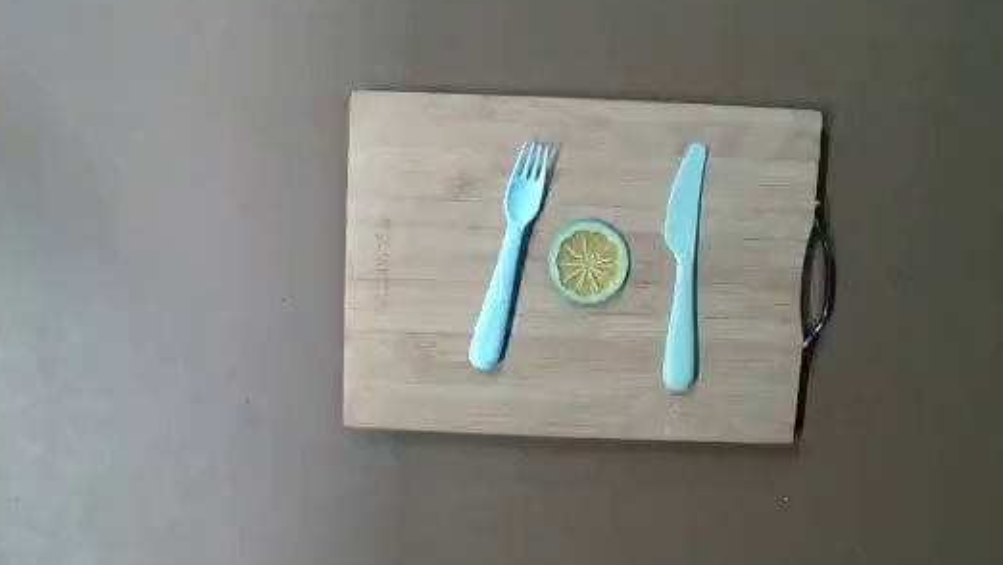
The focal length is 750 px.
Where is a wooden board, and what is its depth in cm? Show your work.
Pixel: (408, 364)
Endpoints: (346, 259), (830, 278)
Size in the image = sqrt((830 - 346)^2 + (278 - 259)^2) = 484 px
Physical size: about 35.3 cm
Distance from the camera = focal length * physical size / size in the image = 750 * 35.3 / 484 = 54.7 cm
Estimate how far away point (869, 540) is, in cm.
56.6
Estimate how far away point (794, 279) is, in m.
0.54
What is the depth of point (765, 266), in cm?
53.6
